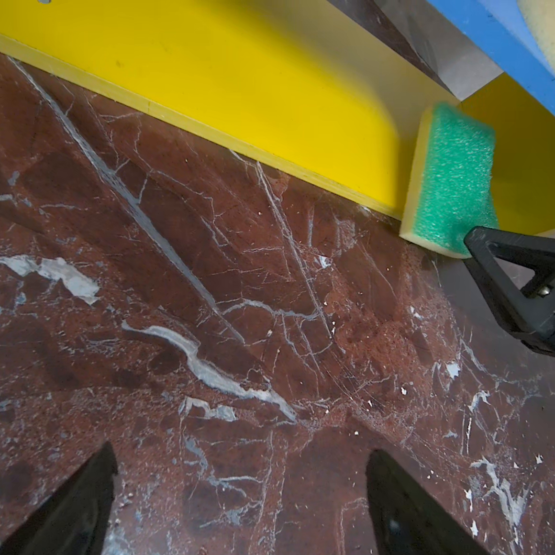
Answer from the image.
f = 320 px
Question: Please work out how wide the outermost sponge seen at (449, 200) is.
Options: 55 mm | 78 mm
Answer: 78 mm

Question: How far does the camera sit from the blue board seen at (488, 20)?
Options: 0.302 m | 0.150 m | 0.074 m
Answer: 0.150 m

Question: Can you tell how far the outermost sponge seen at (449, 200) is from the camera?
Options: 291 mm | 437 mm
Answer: 291 mm

